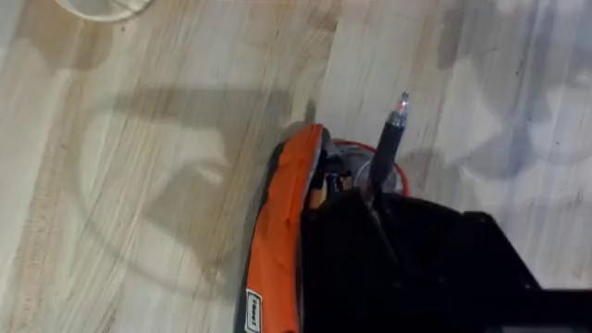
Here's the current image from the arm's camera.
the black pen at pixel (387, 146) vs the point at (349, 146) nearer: The black pen at pixel (387, 146).
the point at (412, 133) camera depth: 14.2 inches.
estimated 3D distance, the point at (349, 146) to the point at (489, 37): 8.7 inches.
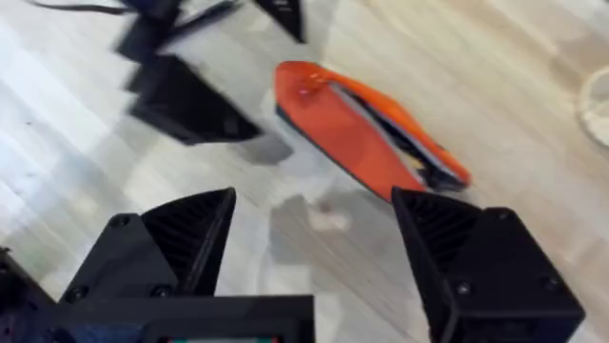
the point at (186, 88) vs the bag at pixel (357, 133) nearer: The point at (186, 88).
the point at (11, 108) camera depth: 17.6 inches.
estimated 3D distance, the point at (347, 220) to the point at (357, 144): 4.2 inches.
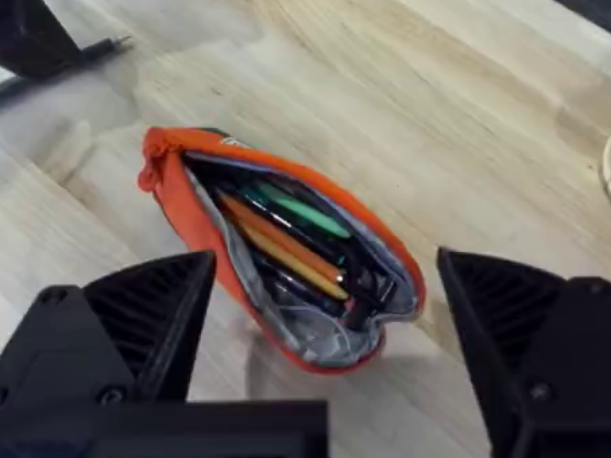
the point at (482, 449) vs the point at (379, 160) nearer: The point at (482, 449).
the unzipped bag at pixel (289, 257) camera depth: 14.1 inches.
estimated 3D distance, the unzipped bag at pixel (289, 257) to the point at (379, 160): 4.6 inches.
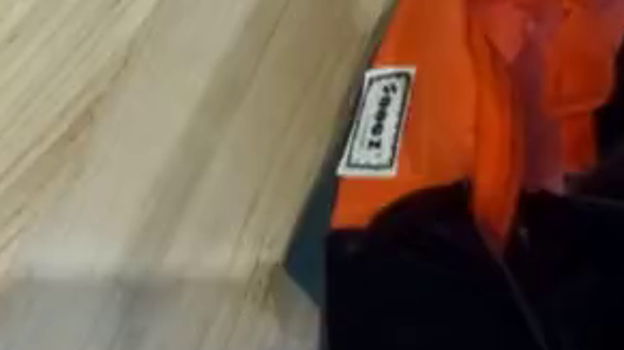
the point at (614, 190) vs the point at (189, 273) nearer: The point at (614, 190).
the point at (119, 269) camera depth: 10.4 inches.
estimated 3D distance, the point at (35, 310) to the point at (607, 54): 7.6 inches.
